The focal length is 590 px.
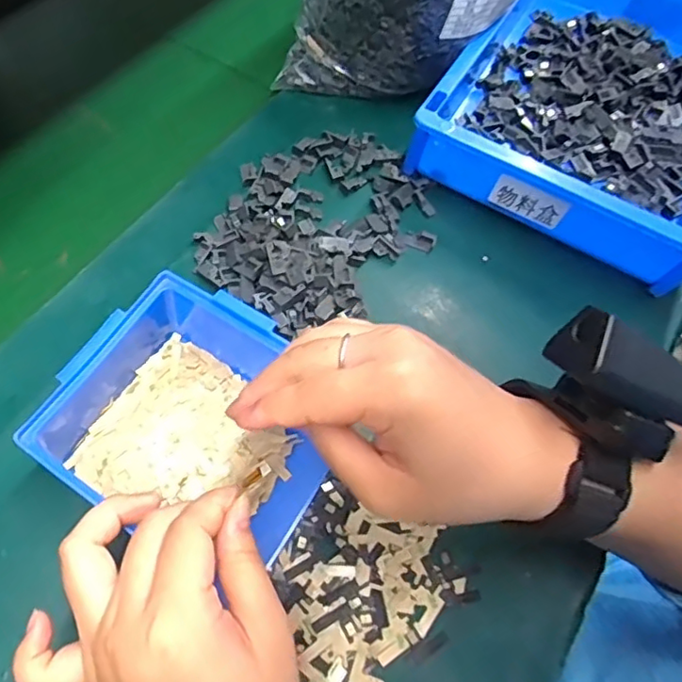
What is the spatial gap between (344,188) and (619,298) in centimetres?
21.2

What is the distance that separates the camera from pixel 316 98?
19.51 inches

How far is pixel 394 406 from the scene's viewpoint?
0.761 feet

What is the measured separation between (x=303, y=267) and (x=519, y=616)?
22.9 cm

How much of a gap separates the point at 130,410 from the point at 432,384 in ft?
0.626

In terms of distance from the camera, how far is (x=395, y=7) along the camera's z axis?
406mm

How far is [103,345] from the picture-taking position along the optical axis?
0.299 m

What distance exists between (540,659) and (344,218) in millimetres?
289

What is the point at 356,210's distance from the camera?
0.443 meters

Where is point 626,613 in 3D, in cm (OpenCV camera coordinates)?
(18.1, 17.4, 44.1)

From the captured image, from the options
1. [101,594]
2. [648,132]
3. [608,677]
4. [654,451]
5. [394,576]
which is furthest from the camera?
[648,132]

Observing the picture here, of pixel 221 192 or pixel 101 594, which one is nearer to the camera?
pixel 101 594

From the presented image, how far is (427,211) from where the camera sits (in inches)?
17.95

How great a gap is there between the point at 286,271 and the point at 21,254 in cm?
19.8

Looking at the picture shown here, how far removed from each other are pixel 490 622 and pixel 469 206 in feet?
0.914

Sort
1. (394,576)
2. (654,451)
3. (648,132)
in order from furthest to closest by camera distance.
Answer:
1. (648,132)
2. (394,576)
3. (654,451)

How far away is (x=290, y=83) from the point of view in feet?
1.619

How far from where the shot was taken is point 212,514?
24.3cm

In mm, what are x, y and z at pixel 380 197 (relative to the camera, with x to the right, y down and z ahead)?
(27, -113, 451)

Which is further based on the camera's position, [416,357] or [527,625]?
[527,625]

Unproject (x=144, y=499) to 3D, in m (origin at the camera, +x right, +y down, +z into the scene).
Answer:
(-0.088, 0.069, 0.258)

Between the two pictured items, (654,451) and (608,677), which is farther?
(608,677)

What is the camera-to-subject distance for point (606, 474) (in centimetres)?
26.2
